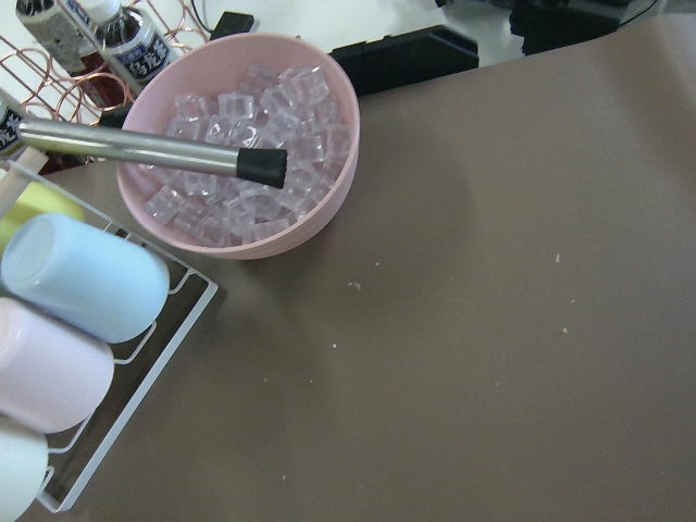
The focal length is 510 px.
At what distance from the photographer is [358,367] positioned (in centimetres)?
41.0

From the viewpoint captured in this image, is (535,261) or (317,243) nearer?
(535,261)

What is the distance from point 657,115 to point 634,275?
148 millimetres

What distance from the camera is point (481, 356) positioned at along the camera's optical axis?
0.395 metres

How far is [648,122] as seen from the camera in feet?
1.418

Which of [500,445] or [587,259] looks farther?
[587,259]

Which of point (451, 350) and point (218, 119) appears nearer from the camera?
point (451, 350)

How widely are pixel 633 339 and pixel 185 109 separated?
1.334 ft

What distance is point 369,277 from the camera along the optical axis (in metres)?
0.433

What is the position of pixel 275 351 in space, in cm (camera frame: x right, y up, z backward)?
(-6.1, -7.4, -42.7)

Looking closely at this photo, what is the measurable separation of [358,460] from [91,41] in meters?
0.480

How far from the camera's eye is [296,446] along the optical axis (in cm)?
39.9

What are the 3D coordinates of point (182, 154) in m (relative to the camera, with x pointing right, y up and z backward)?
(-0.126, 0.082, -0.383)

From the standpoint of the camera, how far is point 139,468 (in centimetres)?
41.6

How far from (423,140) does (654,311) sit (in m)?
0.236

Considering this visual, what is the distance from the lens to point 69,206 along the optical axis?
404 mm

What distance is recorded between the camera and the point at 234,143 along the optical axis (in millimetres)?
429
